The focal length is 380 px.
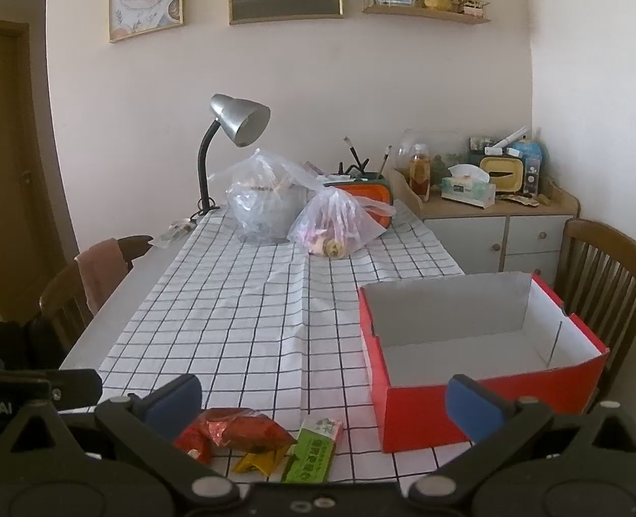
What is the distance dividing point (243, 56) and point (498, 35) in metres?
0.941

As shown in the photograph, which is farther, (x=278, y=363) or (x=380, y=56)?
(x=380, y=56)

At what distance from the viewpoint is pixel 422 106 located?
124.2 centimetres

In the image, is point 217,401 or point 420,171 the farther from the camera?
point 420,171

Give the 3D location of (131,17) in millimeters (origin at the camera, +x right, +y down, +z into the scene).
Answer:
(-649, -855, 1006)

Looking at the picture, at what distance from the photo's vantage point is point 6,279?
5.951 feet

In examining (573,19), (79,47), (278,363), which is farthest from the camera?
(79,47)

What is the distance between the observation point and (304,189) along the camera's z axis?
3.008ft

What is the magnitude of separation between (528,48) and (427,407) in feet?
4.788

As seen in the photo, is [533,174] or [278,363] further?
[533,174]

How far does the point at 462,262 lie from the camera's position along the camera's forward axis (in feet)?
3.650

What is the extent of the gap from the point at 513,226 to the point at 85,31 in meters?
1.636

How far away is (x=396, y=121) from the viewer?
1.260 meters

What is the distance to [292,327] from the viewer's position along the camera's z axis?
61.8cm

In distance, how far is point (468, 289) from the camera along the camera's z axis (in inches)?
20.65

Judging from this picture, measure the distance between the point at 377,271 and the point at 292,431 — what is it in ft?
1.446

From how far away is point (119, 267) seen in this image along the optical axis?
3.358 ft

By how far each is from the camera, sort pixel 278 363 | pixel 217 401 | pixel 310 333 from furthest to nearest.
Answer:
pixel 310 333
pixel 278 363
pixel 217 401

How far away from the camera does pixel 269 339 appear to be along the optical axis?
0.596 meters

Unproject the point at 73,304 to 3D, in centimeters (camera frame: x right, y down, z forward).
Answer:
(-68.6, 11.5, 89.8)

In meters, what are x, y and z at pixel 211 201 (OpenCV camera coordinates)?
(-0.355, -0.191, 1.221)

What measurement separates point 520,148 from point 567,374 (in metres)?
1.102

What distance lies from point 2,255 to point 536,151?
2877 mm
